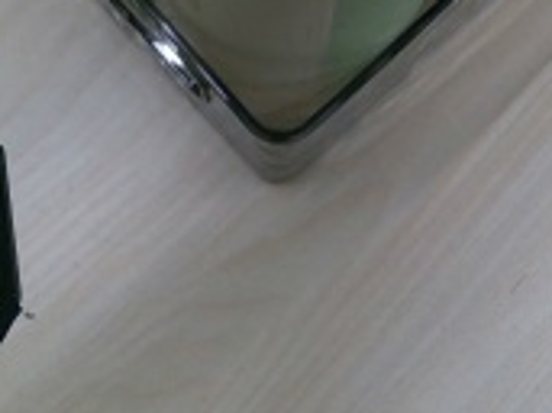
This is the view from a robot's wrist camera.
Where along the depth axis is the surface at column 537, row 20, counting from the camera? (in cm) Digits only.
26.9
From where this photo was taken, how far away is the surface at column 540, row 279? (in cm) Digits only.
25.5
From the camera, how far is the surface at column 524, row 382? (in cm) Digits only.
25.0
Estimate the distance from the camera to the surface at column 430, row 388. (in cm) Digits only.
25.0
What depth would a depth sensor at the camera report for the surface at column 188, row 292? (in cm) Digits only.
25.6
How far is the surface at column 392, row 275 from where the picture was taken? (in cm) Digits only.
25.6
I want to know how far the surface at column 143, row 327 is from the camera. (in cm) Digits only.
25.4
